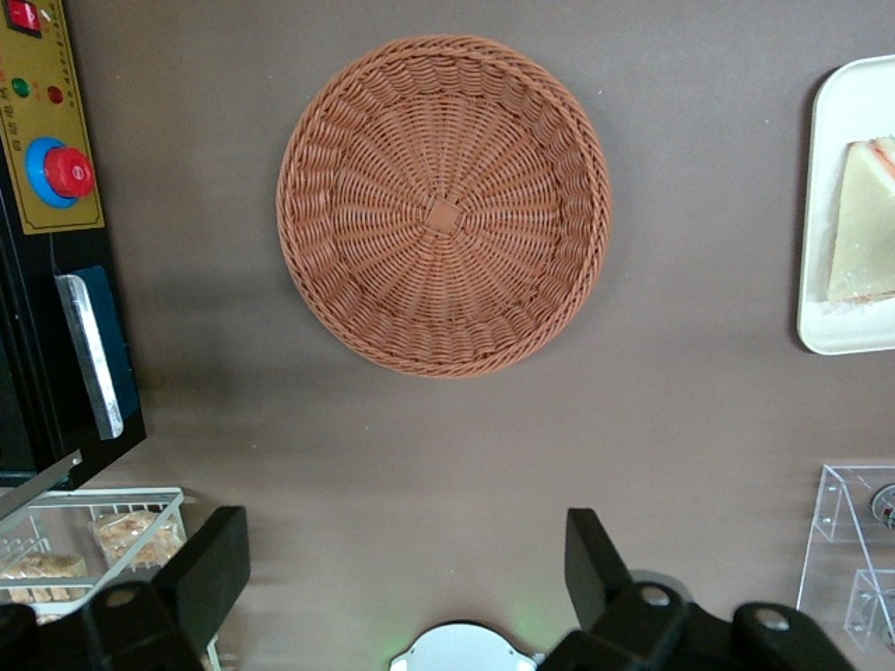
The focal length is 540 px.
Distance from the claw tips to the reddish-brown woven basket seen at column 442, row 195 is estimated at 391 millimetres.
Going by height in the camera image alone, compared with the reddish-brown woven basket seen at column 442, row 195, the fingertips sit lower.
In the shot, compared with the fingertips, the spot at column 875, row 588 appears lower.
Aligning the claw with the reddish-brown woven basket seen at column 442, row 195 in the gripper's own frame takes 6 millimetres right and 131 millimetres up.
